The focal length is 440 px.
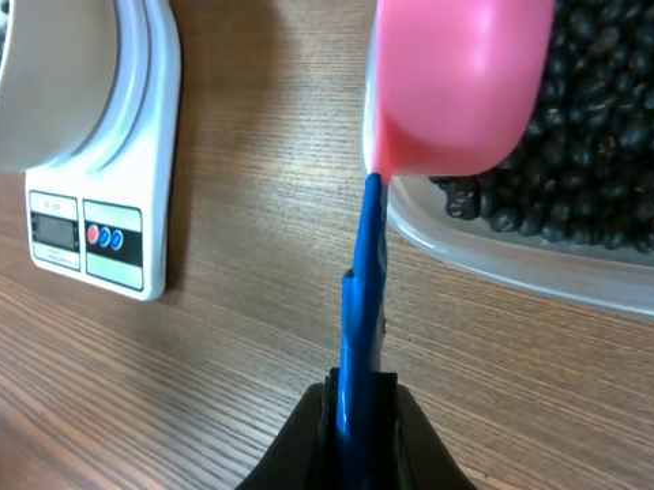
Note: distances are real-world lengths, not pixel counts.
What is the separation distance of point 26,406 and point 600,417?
461 mm

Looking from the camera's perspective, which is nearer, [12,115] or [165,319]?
[12,115]

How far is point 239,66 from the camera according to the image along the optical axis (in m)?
0.27

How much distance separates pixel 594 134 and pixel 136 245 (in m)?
0.26

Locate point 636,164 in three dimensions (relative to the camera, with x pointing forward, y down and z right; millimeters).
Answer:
(140, -27, 104)

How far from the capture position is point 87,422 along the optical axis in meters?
0.37

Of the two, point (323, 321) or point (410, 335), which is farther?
point (323, 321)

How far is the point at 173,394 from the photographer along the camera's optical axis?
309mm

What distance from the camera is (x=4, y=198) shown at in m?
0.43

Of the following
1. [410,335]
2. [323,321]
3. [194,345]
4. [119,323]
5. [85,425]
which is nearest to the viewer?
[410,335]

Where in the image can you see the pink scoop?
[459,82]

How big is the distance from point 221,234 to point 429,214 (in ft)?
0.56

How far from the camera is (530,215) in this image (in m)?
0.15

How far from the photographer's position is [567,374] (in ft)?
0.58

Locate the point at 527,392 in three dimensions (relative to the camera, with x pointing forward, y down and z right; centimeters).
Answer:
(18.5, 6.4, 8.8)

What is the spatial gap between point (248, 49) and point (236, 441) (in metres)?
0.24

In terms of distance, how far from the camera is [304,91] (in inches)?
9.70

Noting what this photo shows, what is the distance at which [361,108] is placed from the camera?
0.23 m
